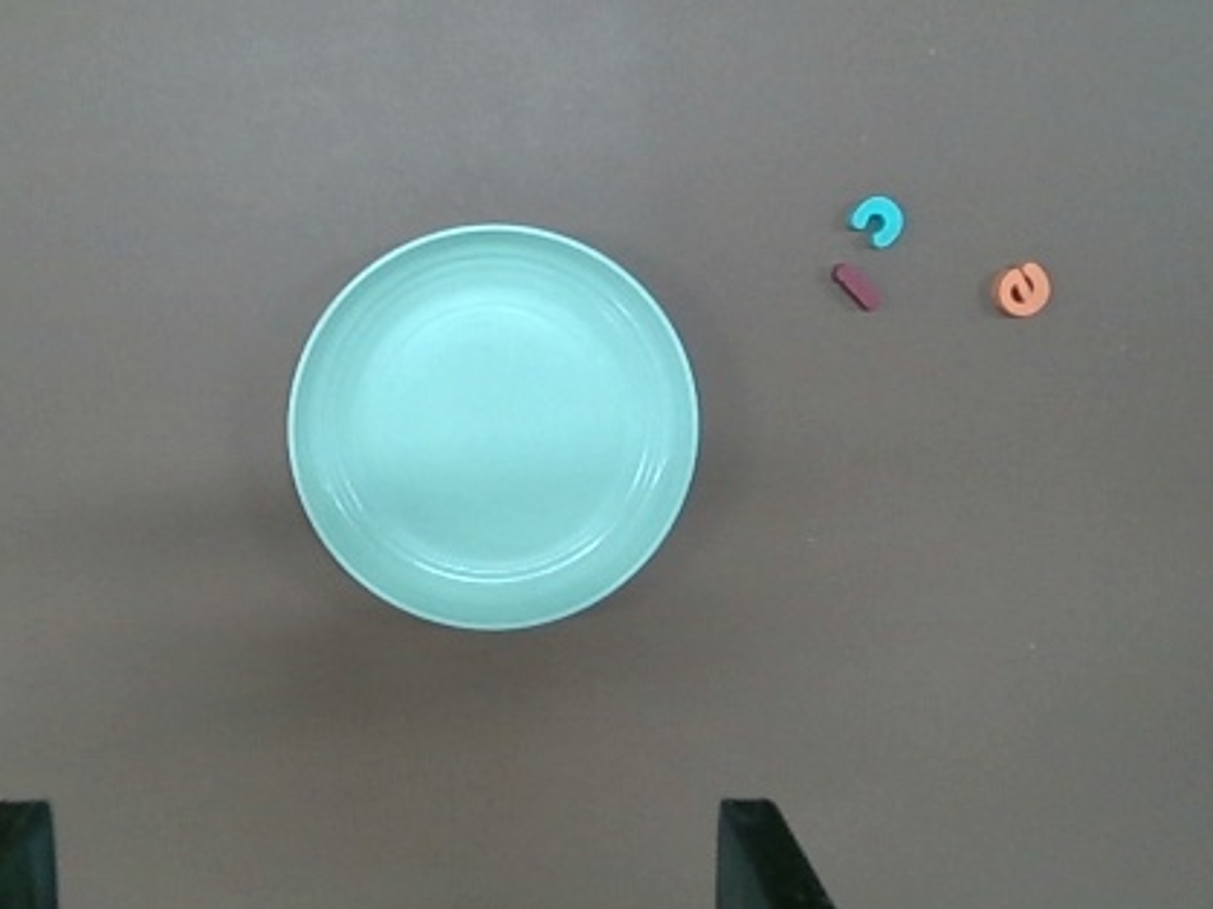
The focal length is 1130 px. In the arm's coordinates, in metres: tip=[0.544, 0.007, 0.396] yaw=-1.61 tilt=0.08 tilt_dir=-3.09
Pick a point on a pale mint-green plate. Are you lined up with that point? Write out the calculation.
Pale mint-green plate: pixel (493, 395)
Spot straight below the gripper: (434, 391)
Error right in the image ~ 0.029 m
Error up in the image ~ -0.002 m
Image right, in the arm's axes = (cos(yaw), sin(yaw)) = (cos(-1.61), sin(-1.61)) = (-0.039, -0.999)
Image up, in the arm's axes = (-sin(yaw), cos(yaw)) = (0.999, -0.039)
Move = error right * image right + error up * image up = 0.029 * (-0.039, -0.999) + (-0.002) * (0.999, -0.039) = (-0.003, -0.029) m
New position = tip + move = (0.544, 0.007) + (-0.003, -0.029) = (0.541, -0.022) m
Length of the move = sqrt((-0.003)**2 + (-0.029)**2) = 0.029 m
Lined up (within 0.02 m)? 0.029 >= 0.02, so no
